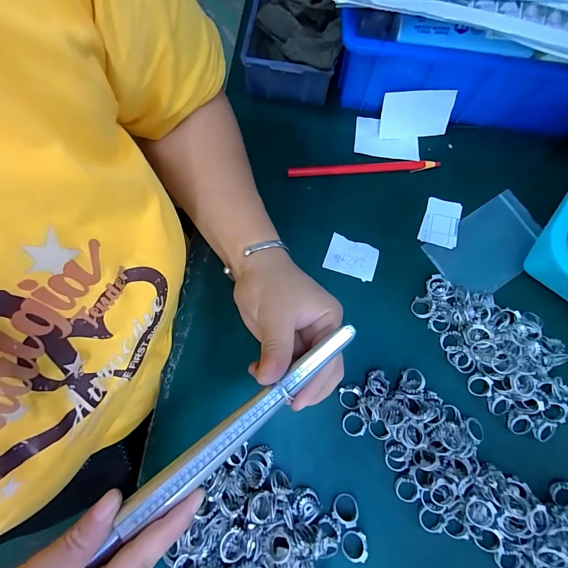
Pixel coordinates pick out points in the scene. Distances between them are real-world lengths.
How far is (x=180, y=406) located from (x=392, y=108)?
378 mm

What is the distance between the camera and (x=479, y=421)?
292 mm

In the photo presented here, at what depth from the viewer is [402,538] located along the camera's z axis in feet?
0.892

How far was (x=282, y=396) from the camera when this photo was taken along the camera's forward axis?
190 millimetres

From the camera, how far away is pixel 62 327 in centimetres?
16.6

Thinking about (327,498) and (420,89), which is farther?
(420,89)

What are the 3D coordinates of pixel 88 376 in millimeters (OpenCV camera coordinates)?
(-121, 57, 191)

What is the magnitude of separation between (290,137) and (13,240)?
0.294m

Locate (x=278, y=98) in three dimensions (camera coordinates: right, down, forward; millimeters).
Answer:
(-7, -212, 352)

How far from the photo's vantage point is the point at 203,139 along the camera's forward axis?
243mm

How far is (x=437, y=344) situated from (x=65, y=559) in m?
0.317

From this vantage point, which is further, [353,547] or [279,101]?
[279,101]

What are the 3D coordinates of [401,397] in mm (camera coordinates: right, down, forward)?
(108, 105, 284)

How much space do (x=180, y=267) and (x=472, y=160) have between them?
33.9 cm

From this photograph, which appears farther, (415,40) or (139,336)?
(415,40)

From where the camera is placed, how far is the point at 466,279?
0.316 meters

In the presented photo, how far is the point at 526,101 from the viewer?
31.1 cm

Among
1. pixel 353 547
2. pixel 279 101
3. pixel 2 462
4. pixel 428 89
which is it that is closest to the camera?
pixel 2 462

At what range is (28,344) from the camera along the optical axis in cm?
15.3

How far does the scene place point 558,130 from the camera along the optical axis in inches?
13.38

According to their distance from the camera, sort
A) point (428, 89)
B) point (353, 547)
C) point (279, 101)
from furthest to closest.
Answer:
point (279, 101)
point (428, 89)
point (353, 547)

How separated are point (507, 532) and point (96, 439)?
337 millimetres

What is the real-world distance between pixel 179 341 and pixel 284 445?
0.455 feet
